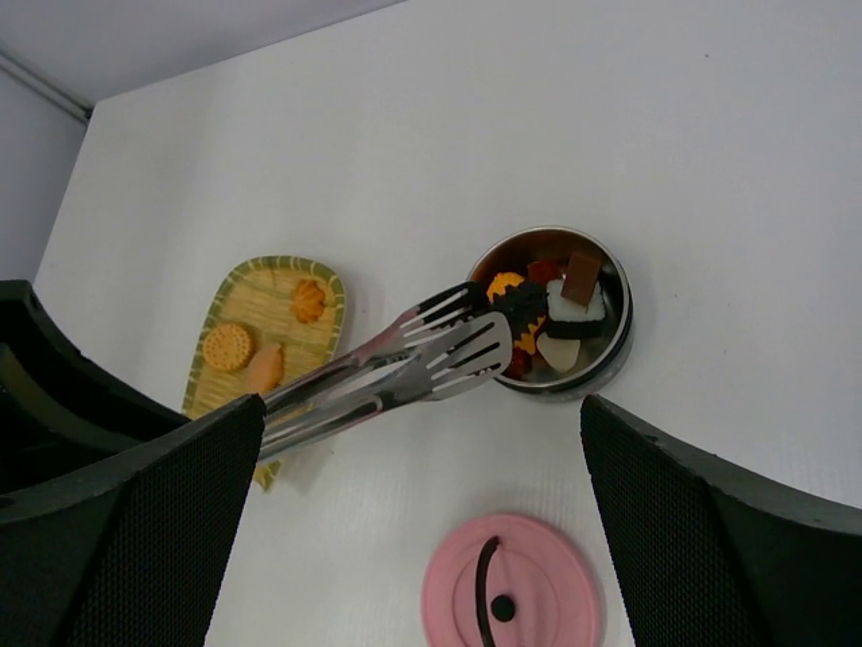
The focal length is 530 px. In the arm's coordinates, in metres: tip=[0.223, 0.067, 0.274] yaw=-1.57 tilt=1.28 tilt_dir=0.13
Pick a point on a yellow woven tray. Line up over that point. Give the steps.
Yellow woven tray: at (252, 297)
Spot straight below the gripper: (574, 481)
Gap right in the picture: about -0.302 m
Gap up in the picture: about 0.192 m
Picture right, in the arm's axes = (cos(yaw), sin(yaw)) = (cos(-1.57), sin(-1.57)) = (0.001, -1.000)
Picture up, in the arm's axes = (-sin(yaw), cos(yaw)) = (1.000, 0.001)
Move = gap right * picture right + gap up * picture up = -0.302 * (0.001, -1.000) + 0.192 * (1.000, 0.001) = (0.192, 0.302) m
Target = tip + move = (0.223, 0.067) + (0.192, 0.302) = (0.415, 0.369) m
Distance to move = sqrt(0.192^2 + 0.302^2) = 0.358 m
Lined up before the move (within 0.02 m)? 0.358 >= 0.02, so no
